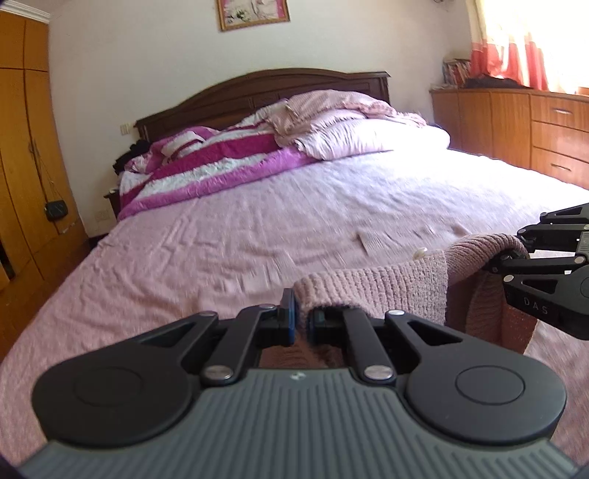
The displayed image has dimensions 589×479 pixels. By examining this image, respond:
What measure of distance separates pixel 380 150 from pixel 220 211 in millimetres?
906

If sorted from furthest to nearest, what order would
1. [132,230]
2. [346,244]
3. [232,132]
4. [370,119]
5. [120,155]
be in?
[120,155] → [232,132] → [370,119] → [132,230] → [346,244]

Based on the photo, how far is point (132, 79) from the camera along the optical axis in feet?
5.79

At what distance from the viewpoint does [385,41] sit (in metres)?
1.98

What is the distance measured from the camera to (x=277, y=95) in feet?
6.59

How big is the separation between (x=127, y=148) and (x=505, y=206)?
2.55 meters

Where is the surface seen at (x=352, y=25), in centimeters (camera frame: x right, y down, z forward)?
(47.1, -175.7, 190.2)

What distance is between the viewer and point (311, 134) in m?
1.29

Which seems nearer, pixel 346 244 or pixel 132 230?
pixel 346 244

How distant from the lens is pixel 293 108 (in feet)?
5.38

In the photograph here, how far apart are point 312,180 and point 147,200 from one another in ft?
2.81

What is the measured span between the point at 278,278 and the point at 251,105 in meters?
1.90

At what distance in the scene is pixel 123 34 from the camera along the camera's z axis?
5.144 feet

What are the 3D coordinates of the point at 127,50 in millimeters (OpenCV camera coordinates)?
(-1474, -1516, 1646)

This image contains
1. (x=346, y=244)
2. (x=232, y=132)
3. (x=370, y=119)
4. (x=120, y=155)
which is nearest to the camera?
(x=346, y=244)

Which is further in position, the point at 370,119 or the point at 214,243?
the point at 370,119

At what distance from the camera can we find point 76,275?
663 mm

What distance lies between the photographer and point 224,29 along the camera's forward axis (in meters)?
1.76

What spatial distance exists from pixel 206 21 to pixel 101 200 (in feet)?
6.08

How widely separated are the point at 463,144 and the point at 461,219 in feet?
6.33

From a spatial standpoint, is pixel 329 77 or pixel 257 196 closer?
pixel 257 196

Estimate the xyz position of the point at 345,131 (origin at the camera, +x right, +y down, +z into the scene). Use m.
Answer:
(0.237, -0.477, 1.312)

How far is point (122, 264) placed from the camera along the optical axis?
0.66 meters
